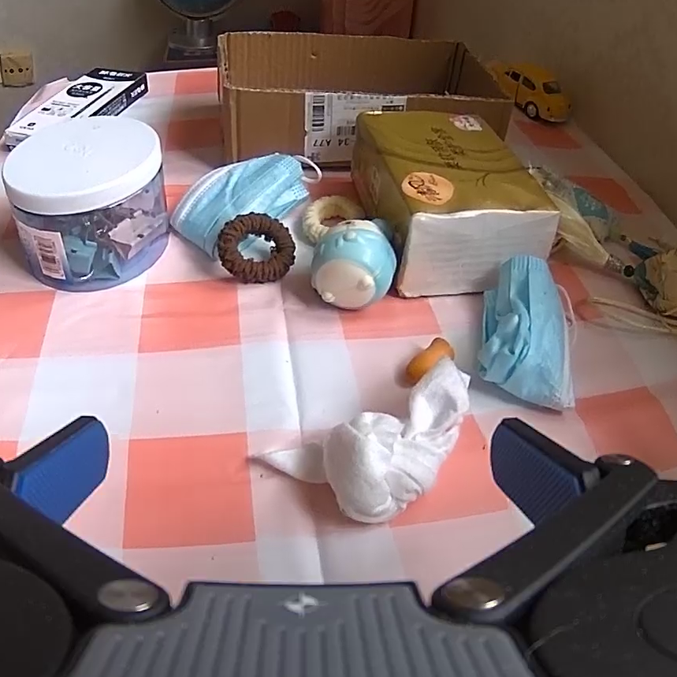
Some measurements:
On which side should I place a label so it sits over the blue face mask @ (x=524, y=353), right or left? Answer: right
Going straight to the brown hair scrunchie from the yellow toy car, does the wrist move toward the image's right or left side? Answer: left
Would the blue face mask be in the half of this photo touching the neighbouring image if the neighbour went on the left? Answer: no
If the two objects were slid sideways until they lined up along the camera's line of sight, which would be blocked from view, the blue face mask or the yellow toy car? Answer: the yellow toy car
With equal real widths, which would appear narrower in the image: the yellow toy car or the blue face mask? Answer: the yellow toy car
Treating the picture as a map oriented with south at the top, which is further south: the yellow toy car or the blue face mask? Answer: the yellow toy car
